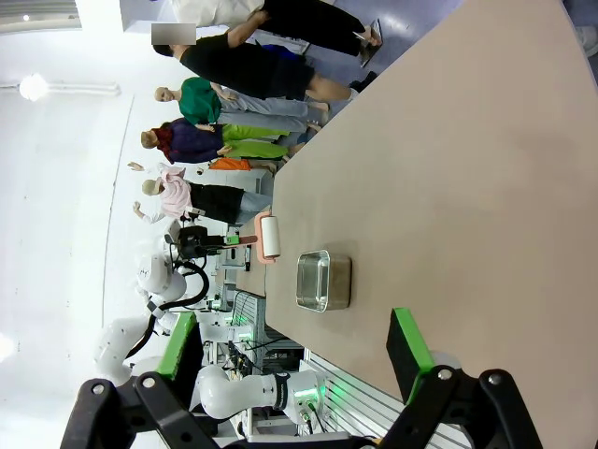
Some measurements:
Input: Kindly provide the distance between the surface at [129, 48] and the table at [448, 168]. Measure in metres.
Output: 4.78
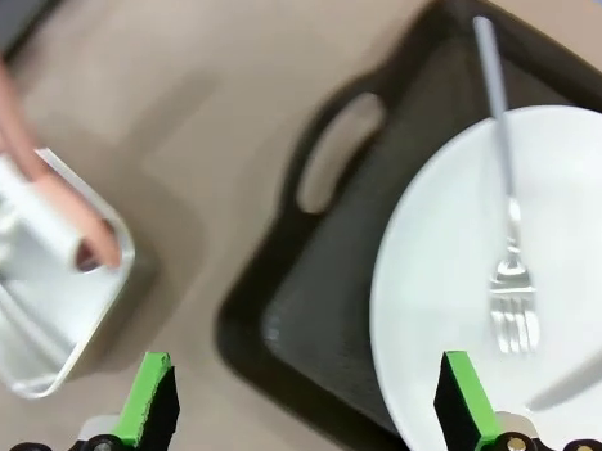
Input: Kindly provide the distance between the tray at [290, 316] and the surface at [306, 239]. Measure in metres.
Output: 0.05
